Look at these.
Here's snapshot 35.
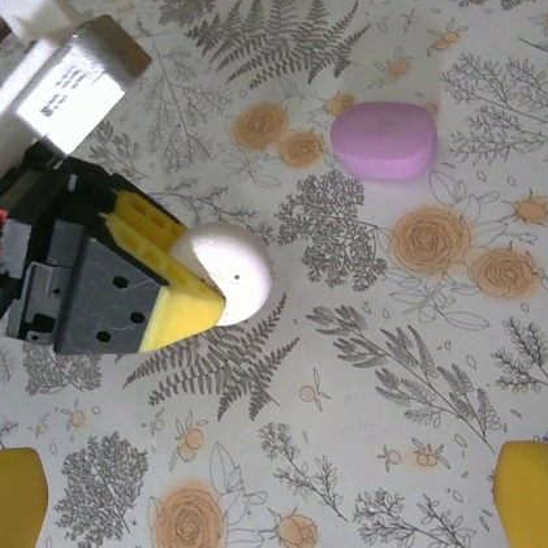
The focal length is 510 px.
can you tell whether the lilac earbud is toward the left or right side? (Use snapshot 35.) right
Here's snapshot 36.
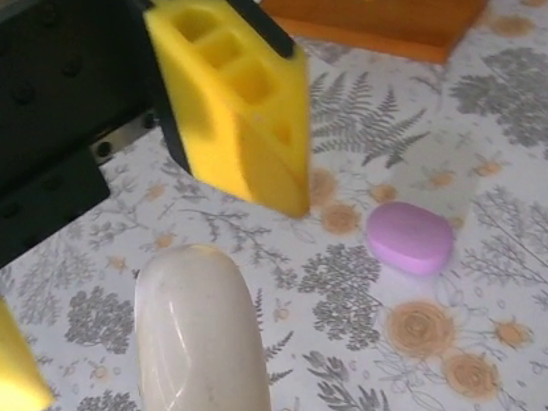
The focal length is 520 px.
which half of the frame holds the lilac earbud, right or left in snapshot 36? right
